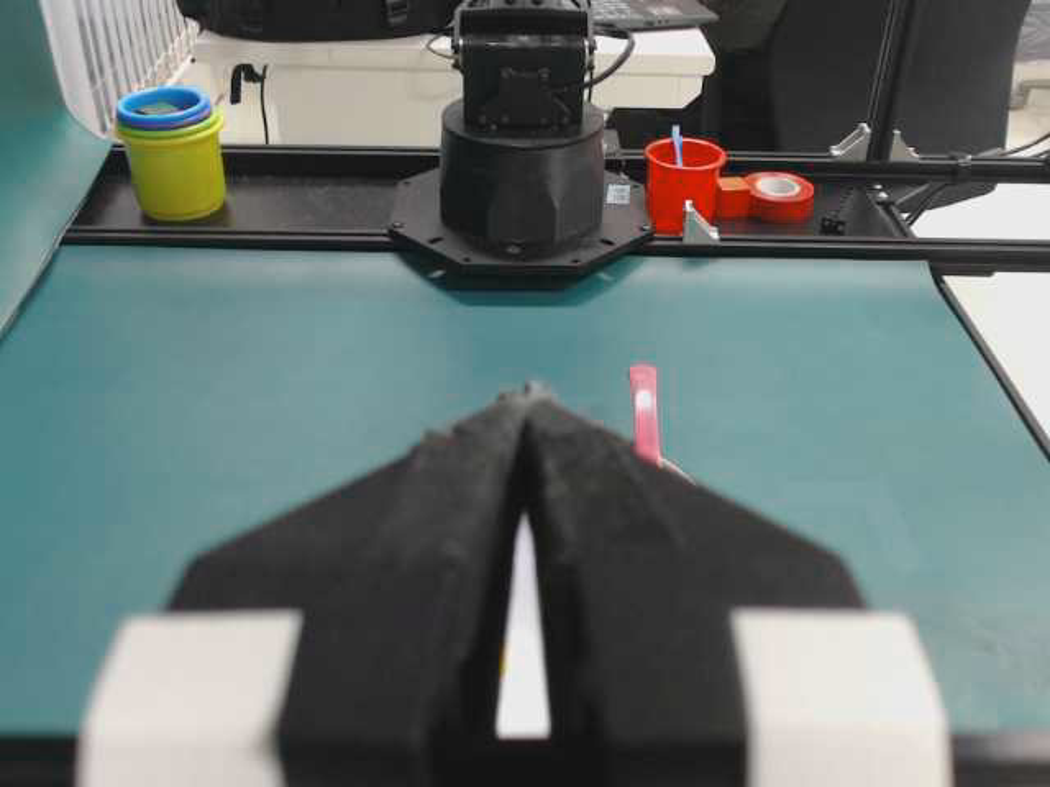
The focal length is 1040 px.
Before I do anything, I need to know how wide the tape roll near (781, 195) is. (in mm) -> Looks like 49 mm.
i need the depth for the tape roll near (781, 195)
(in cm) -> Somewhere near 84.7 cm.
